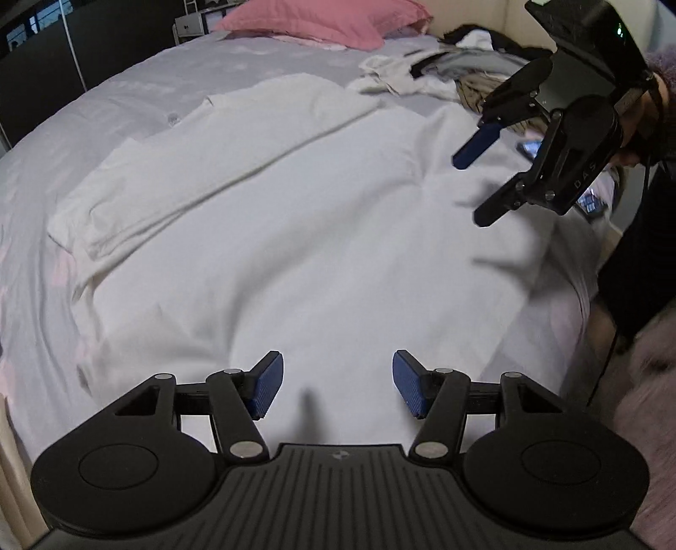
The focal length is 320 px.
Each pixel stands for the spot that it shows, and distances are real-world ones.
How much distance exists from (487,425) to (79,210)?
1.641 ft

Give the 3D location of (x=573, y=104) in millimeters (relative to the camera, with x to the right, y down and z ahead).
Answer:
(166, -128, 148)

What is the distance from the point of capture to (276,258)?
0.26 meters

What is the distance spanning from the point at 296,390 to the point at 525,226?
0.27 m

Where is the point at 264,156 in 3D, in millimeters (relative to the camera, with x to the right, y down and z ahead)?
(-90, -155, 349)

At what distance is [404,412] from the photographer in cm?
19.0

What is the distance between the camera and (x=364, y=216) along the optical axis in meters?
0.29

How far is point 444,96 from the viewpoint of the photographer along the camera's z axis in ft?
1.52

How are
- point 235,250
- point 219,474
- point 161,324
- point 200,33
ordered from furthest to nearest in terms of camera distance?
point 200,33, point 235,250, point 161,324, point 219,474

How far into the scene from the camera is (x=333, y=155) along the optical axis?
34.7 cm

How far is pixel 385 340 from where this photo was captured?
0.22m

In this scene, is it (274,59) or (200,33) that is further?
(200,33)

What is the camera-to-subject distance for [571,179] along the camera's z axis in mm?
149

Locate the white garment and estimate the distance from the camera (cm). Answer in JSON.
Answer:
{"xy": [321, 237], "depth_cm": 27.0}

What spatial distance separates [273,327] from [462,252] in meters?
0.17

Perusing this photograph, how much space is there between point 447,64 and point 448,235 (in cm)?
41.1

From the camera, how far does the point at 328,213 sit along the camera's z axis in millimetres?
287

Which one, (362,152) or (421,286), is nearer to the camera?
(421,286)
